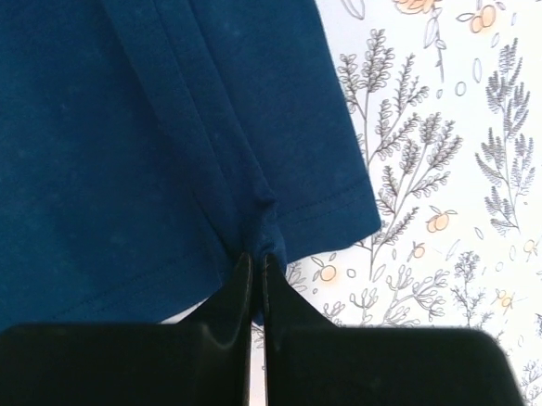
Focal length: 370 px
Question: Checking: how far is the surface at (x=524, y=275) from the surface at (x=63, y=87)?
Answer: 27.6 centimeters

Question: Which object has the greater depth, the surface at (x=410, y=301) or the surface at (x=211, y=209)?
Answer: The surface at (x=410, y=301)

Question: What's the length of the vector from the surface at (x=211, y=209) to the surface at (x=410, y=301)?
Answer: 13.6 centimeters

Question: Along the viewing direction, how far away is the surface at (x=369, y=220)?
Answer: 18.1 centimeters

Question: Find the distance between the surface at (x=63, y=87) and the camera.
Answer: 13.2 centimeters

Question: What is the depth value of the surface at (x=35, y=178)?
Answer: 13.5 centimeters

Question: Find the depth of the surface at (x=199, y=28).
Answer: 13.7 centimeters

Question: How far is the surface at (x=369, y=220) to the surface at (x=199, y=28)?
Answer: 11.5 centimeters

